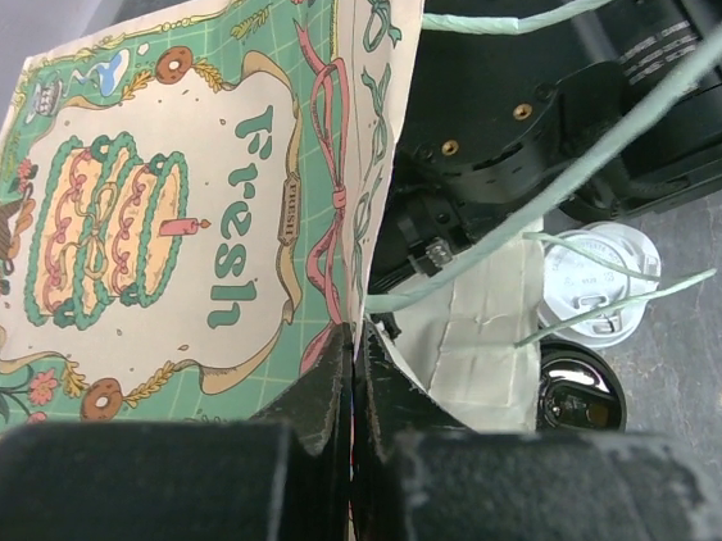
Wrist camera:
Compared with point x=517, y=94, the black cup lid located at x=579, y=400 is farther from the lens by eighteen centimetres.
Point x=564, y=290 sits thirty-six centimetres from the camera.
Between point x=526, y=123 and point x=405, y=223, the one more in the foreground is point x=526, y=123.
Straight-line distance, point x=526, y=123 to the black cup lid located at x=579, y=400: twenty-four centimetres.
The nearer to the camera, of point x=417, y=418 and point x=135, y=12, is point x=417, y=418.
Measured point to point, point x=564, y=290 and point x=405, y=223 are twenty centimetres apart.
Point x=522, y=55 sits fourteen centimetres from the camera.
The Euclidean distance from point x=522, y=55 to point x=135, y=12 measures fifty-one centimetres.
